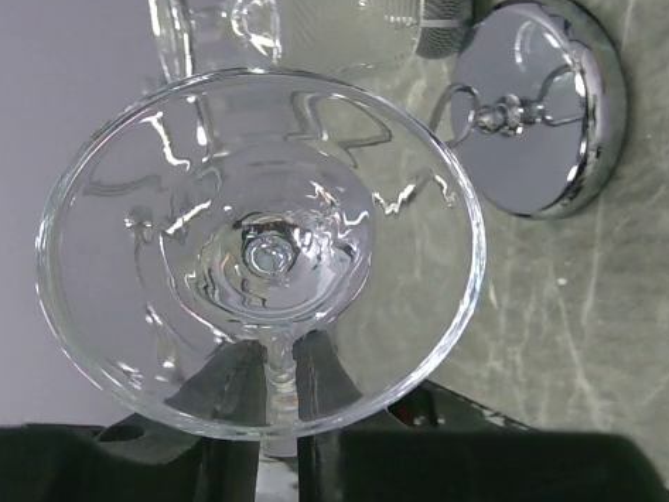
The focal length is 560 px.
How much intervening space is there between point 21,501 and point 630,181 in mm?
357

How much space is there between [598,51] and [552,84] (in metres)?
0.030

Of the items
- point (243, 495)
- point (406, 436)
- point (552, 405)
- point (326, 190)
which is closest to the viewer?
point (406, 436)

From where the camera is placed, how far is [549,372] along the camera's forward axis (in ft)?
1.442

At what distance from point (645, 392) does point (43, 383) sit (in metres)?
0.832

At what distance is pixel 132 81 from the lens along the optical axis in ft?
2.925

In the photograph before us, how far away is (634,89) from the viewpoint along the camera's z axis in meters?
0.311

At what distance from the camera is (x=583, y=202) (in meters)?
0.357

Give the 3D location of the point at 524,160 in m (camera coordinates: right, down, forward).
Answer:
(0.124, -0.060, 0.373)

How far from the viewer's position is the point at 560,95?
333mm

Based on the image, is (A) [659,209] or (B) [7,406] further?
(B) [7,406]

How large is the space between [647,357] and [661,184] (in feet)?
0.359

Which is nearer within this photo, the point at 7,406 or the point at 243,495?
the point at 243,495

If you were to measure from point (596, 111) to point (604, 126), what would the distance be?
0.010 metres

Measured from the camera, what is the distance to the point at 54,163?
85.3 cm

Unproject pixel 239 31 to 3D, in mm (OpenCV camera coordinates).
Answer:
(-43, -99, 250)

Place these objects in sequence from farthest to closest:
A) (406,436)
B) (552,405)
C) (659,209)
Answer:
(552,405) > (659,209) > (406,436)

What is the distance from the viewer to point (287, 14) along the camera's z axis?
0.237m

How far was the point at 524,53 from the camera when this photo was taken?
13.78 inches

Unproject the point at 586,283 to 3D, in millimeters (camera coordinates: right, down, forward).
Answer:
(168, 22, 381)

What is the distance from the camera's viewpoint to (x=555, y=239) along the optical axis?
39.7cm

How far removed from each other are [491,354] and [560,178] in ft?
0.691

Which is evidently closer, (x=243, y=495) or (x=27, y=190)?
(x=243, y=495)
